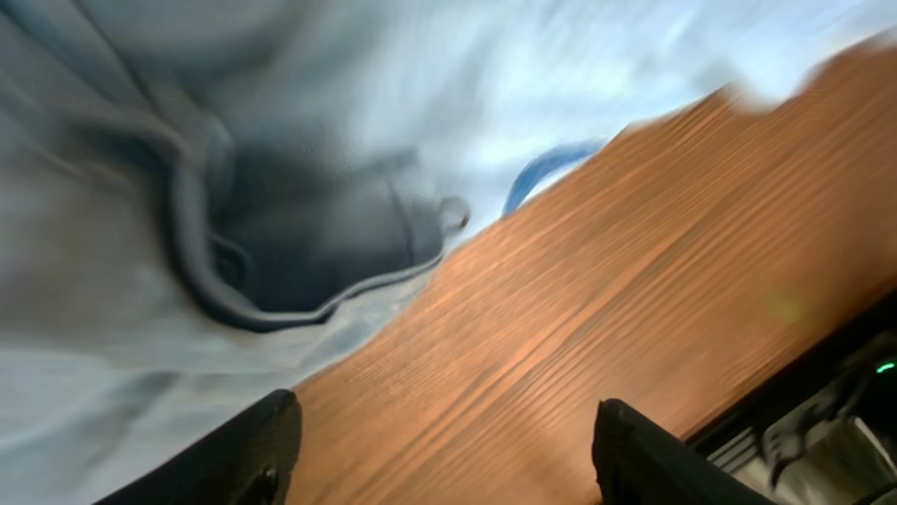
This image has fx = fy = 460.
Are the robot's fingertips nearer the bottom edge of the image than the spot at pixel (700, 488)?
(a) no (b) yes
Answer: a
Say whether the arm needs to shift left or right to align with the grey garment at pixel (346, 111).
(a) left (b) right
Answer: a
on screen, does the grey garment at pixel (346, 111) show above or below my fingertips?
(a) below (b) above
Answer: b
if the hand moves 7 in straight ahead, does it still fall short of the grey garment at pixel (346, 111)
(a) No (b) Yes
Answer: a
